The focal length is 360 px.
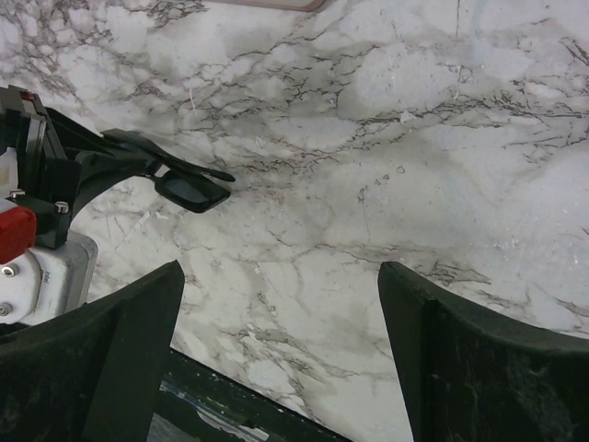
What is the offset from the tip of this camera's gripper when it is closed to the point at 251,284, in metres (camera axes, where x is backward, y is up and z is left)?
(-0.213, -0.043, 0.038)

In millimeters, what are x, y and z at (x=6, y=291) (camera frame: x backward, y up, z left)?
(-147, -28, 119)

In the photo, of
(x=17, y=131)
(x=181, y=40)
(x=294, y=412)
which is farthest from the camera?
(x=294, y=412)

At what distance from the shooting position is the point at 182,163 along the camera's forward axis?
0.335 meters

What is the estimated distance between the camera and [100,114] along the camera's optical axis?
39.7 centimetres

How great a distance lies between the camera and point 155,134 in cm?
36.6

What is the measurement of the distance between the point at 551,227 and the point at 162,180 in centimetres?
30.8

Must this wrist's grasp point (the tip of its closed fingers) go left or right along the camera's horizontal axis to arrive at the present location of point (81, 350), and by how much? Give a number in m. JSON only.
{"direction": "left", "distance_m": 0.039}

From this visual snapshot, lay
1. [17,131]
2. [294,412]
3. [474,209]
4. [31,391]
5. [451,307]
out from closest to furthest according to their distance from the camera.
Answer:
[31,391] → [451,307] → [17,131] → [474,209] → [294,412]

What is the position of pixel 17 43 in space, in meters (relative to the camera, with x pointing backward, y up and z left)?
(-0.431, 0.215, 0.336)

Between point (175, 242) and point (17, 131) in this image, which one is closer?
point (17, 131)

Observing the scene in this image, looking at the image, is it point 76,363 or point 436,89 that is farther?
point 436,89

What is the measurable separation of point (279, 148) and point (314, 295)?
134 millimetres

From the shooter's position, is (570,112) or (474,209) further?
(474,209)

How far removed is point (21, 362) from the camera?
2.37 inches

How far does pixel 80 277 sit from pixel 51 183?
0.057 m

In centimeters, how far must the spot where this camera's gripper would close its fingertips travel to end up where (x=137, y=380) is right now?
6.6

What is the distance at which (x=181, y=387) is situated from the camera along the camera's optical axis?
1.552 ft

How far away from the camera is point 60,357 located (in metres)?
0.070

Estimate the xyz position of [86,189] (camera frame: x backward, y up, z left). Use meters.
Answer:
(-0.234, 0.022, 0.136)

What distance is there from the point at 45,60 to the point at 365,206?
409 mm

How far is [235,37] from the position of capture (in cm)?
29.4

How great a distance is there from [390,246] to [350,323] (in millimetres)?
84

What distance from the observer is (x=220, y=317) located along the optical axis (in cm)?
39.7

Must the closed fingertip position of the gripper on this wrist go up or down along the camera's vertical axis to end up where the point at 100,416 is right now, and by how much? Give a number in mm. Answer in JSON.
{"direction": "down", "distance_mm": 28}

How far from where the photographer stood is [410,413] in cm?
11.3
